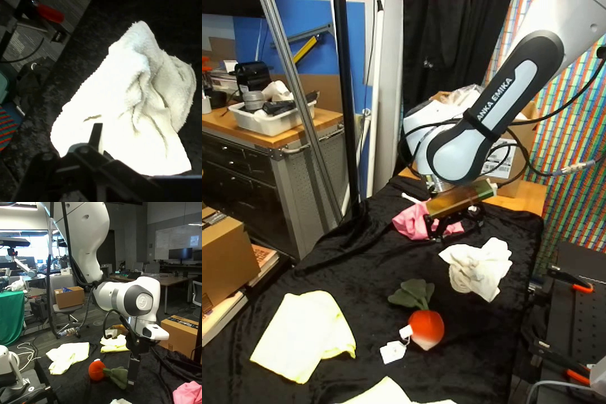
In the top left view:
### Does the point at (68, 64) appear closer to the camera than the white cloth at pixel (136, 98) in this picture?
No.

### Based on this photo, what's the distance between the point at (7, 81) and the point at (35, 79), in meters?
About 0.179 m apart.

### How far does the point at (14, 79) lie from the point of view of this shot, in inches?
57.3 in.

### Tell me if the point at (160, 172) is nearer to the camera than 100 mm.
No.

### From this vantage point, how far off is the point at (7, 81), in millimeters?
Estimated at 1411 mm.

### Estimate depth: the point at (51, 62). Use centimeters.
Estimated at 136.0 cm.

